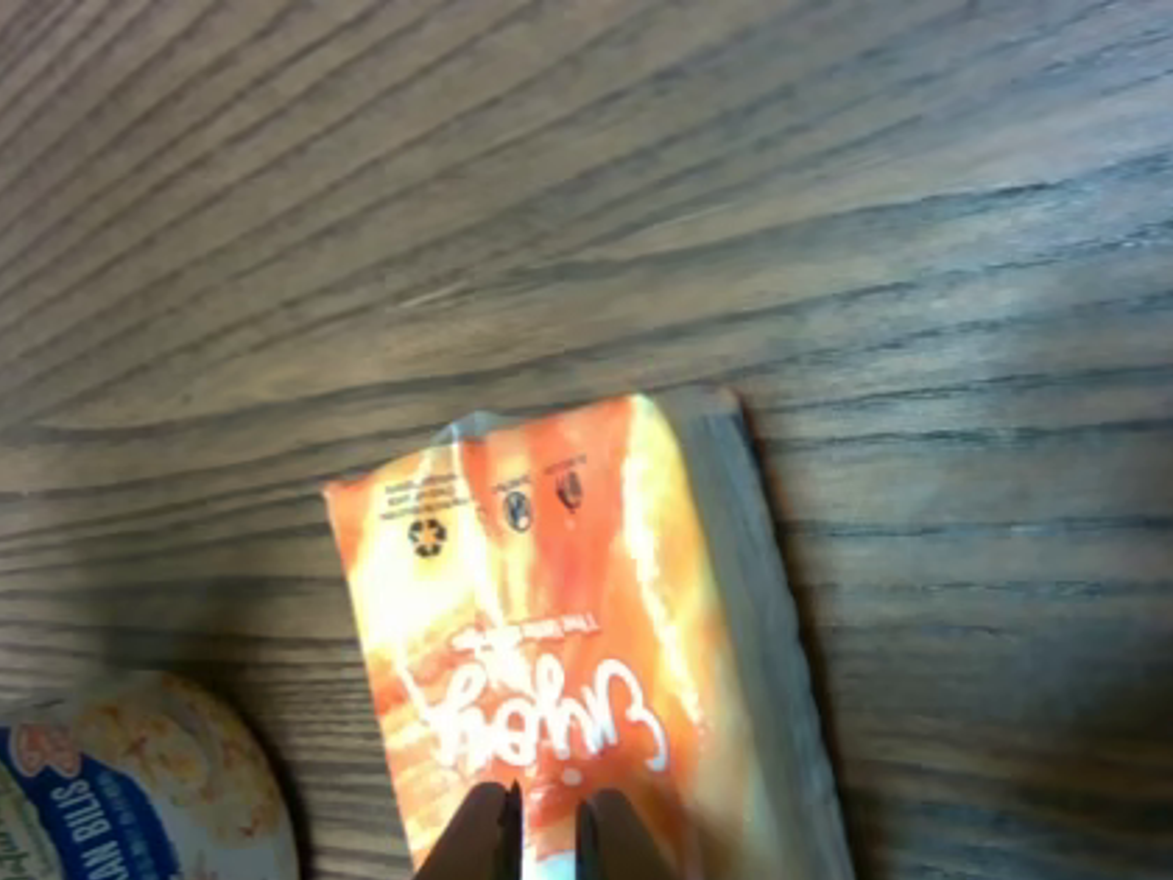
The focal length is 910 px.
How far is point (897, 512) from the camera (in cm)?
10.5
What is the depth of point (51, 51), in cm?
18.4
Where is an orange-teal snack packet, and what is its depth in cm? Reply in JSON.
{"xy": [573, 602], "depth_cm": 9.6}
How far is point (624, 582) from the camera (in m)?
0.092
